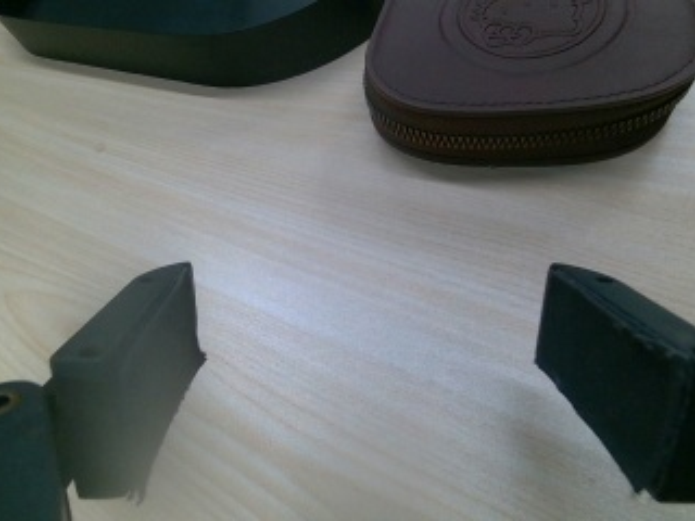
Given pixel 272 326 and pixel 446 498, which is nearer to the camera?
pixel 446 498

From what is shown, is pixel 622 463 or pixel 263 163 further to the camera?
pixel 263 163

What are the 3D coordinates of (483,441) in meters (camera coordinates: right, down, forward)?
(0.036, 0.048, 0.127)

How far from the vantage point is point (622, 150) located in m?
0.16

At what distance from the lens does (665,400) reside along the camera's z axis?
0.07 m

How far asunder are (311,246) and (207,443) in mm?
74

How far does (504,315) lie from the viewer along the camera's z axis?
143 mm

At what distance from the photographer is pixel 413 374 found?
0.14 m

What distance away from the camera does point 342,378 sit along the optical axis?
0.471 ft

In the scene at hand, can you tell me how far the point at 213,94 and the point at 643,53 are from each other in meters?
0.18

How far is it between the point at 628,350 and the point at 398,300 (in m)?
0.08

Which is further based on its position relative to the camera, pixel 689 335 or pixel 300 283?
pixel 300 283

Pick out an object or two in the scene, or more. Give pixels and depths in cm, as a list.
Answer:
- brown zip pouch (537, 74): 15.2 cm

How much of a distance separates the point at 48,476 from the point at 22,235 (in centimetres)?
20.0

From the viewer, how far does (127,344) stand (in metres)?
0.07

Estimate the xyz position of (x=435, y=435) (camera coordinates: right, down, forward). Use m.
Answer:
(0.024, 0.048, 0.130)

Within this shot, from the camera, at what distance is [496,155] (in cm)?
16.3

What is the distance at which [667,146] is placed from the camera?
16.0 cm
